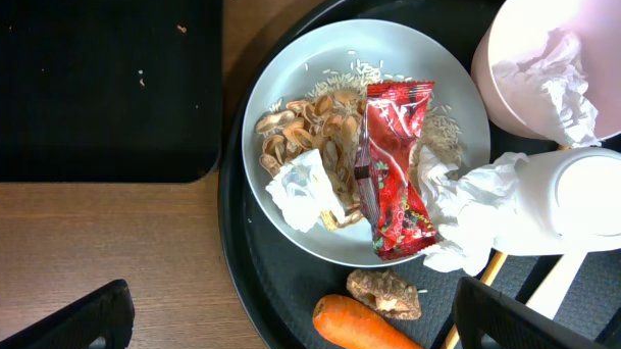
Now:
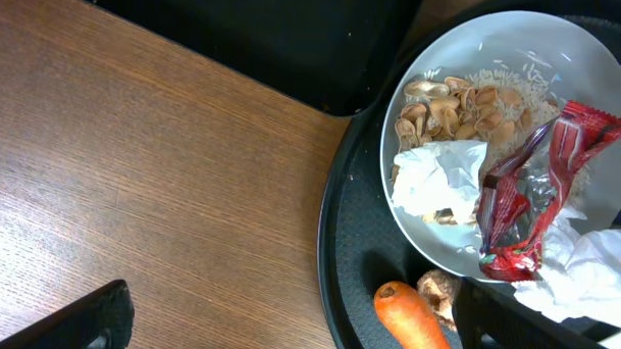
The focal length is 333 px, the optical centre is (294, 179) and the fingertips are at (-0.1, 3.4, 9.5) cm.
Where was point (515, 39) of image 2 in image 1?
[330, 48]
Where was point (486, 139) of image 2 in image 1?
[338, 139]
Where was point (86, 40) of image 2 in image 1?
out of view
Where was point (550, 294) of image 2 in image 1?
[458, 249]
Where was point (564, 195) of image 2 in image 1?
[400, 163]
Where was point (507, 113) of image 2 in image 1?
[347, 110]
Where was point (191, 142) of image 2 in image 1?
[106, 249]
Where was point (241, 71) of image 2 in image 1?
[118, 181]
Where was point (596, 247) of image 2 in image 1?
[466, 190]
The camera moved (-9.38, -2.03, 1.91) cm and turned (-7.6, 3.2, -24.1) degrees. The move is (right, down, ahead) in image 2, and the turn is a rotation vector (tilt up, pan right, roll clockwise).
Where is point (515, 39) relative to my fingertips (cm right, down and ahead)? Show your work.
In image 1: (330, 48)
Lens distortion: small
Corrected for the turn = (330, 48) rotated by (7.6, -3.2, 24.1) degrees = (376, 21)
Parallax in x = 376 - 515 = -139 px
Pixels from centre = 376 - 294 = 82 px
Depth = (focal length · move right - pixels from centre · move ahead) / parallax = (333 · (-9.38) - 82 · 1.91) / (-139) = (-3123.54 - 156.62) / (-139) = -3280.16 / (-139) = 23.6 cm
Right of the camera ≈ 15.9 cm
Down from the camera ≈ -10.1 cm
Offset = (right, down, depth) - fingertips = (15.9, -10.1, 23.6) - (-0.1, 3.4, 9.5) = (16.0, -13.5, 14.1) cm
If I closed now, would that point be between the fingertips? no
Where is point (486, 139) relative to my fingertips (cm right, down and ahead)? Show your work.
In image 1: (338, 139)
Lens distortion: small
Corrected for the turn = (338, 139) rotated by (7.6, -3.2, 24.1) degrees = (342, 113)
Parallax in x = 342 - 486 = -144 px
Pixels from centre = 342 - 294 = 48 px
Depth = (focal length · move right - pixels from centre · move ahead) / parallax = (333 · (-9.38) - 48 · 1.91) / (-144) = (-3123.54 - 91.68) / (-144) = -3215.22 / (-144) = 22.3 cm
Right of the camera = (x - centre x) · depth / focal length = (486 - 294) · 22.3 / 333 = 12.9 cm
Down from the camera = (y - centre y) · depth / focal length = (139 - 179) · 22.3 / 333 = -2.7 cm
Offset = (right, down, depth) - fingertips = (12.9, -2.7, 22.3) - (-0.1, 3.4, 9.5) = (13.0, -6.1, 12.8) cm
If I closed now, would that point be between the fingertips? no
